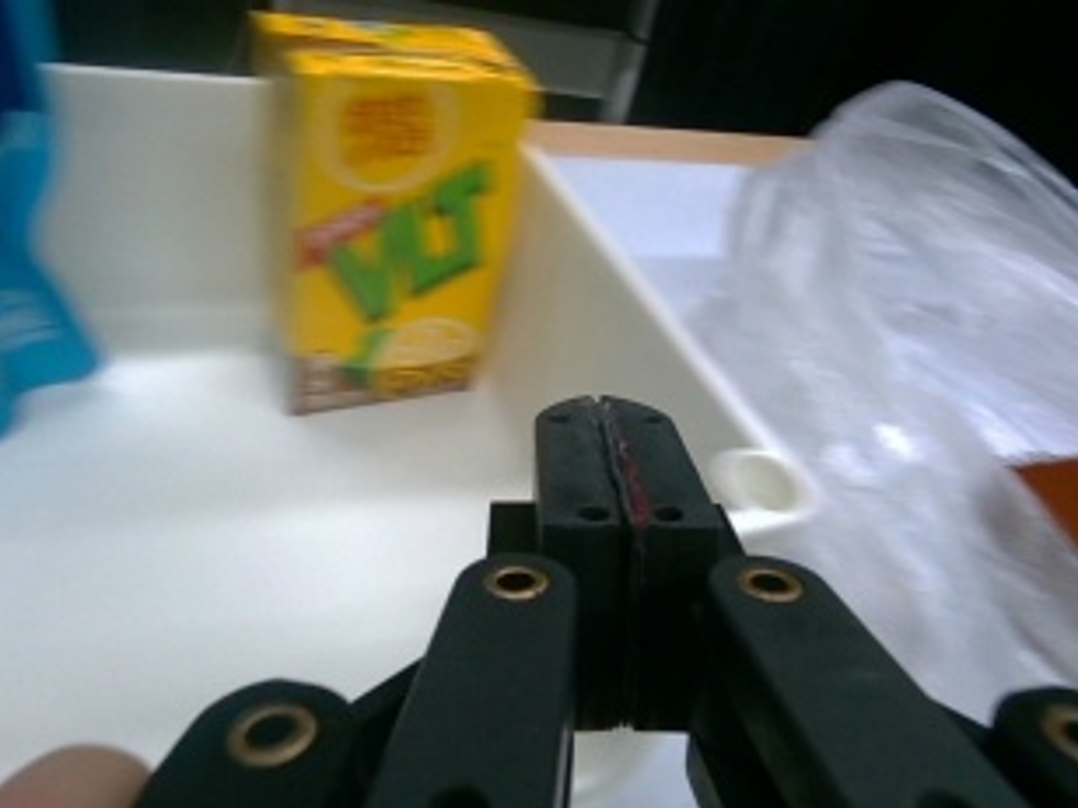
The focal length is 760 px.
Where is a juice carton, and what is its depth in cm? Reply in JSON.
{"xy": [393, 218], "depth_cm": 20.5}
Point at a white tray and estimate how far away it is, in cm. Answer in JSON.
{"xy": [43, 578], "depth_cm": 18.2}
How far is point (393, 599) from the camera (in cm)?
19.9
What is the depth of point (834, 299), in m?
0.228
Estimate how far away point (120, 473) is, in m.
0.209
